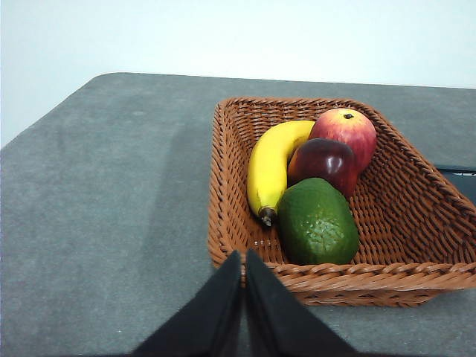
Determine the left-right offset of the woven brown wicker basket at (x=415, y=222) from the fingertips. Use centimeters. right: 14.4
can u tell if the dull olive-green oval avocado is left or right of gripper right
What is the distance between the camera and the dull olive-green oval avocado, in centimeters? Just the number. 23.8
What's the approach distance from the fingertips to the woven brown wicker basket, in centimeters? Just the number. 15.1
